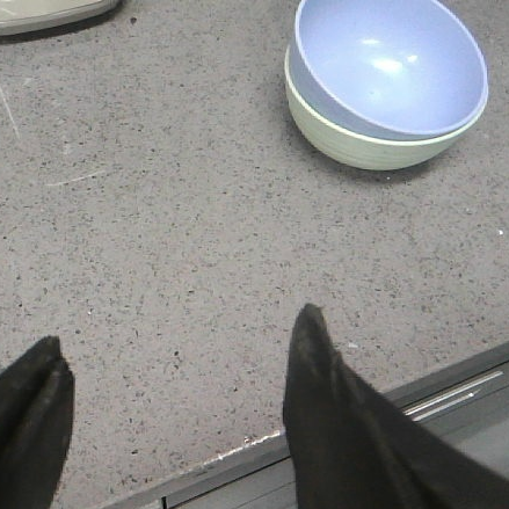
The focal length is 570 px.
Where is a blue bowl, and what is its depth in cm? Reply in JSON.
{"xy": [391, 68], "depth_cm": 43.5}
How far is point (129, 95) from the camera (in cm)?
44.5
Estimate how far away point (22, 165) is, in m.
0.406
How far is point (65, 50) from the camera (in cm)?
47.3
